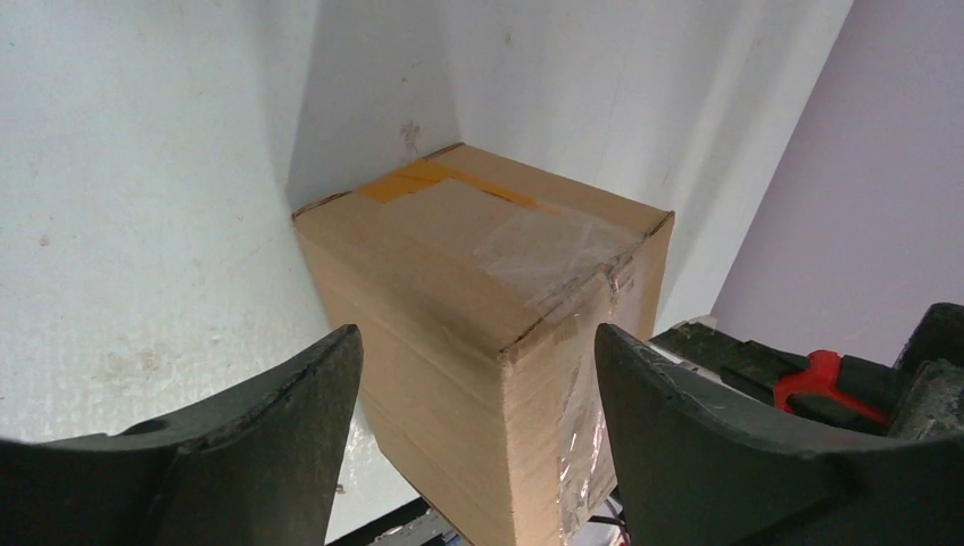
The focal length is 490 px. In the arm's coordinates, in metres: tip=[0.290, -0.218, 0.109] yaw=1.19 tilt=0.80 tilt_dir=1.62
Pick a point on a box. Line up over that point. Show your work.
Box: pixel (476, 256)
Where the gripper would land: (477, 332)
Error right in the picture: about 0.019 m
Error up in the picture: about 0.010 m
Picture right, in the arm's axes = (cos(yaw), sin(yaw)) = (cos(1.19), sin(1.19)) = (0.372, 0.928)
Picture up, in the arm's axes = (-sin(yaw), cos(yaw)) = (-0.928, 0.372)
Move = error right * picture right + error up * picture up = 0.019 * (0.372, 0.928) + 0.010 * (-0.928, 0.372) = (-0.002, 0.021) m
New position = tip + move = (0.290, -0.218) + (-0.002, 0.021) = (0.288, -0.197) m
Length of the move = sqrt((-0.002)^2 + 0.021^2) = 0.021 m
Lined up before the move (within 0.02 m)? 0.021 >= 0.02, so no
